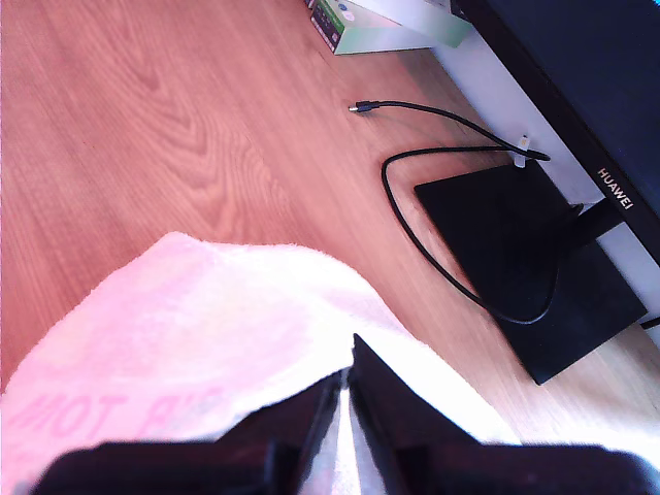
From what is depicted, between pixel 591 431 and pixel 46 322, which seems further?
pixel 591 431

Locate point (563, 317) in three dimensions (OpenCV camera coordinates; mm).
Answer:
(183, 54, 379)

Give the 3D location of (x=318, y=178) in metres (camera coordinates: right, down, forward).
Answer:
(-0.015, -0.055, 0.360)

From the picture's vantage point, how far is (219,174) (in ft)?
1.062

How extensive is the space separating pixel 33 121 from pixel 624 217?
0.378 m

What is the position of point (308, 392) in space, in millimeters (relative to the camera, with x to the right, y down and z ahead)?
(-6, 29, 94)

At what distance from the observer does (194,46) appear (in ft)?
1.236

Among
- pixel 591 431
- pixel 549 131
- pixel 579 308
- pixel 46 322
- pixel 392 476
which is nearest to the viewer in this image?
pixel 392 476

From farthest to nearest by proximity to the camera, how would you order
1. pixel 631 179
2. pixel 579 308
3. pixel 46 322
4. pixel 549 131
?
pixel 549 131, pixel 579 308, pixel 631 179, pixel 46 322

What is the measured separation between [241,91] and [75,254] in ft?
0.611

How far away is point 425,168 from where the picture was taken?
419mm

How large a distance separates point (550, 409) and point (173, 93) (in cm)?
35.7

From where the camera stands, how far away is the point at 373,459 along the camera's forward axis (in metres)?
0.089

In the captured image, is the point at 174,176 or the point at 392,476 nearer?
the point at 392,476

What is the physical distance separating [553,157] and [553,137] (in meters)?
0.019

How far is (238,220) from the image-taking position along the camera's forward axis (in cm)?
31.1

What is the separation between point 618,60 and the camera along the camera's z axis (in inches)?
11.37

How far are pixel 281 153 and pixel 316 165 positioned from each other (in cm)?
2.9

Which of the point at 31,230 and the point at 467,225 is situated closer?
the point at 31,230

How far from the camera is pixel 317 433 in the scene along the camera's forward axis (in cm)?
8.6

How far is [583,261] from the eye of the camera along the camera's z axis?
0.424 metres

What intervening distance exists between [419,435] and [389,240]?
0.282m

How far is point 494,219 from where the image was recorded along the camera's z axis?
406mm
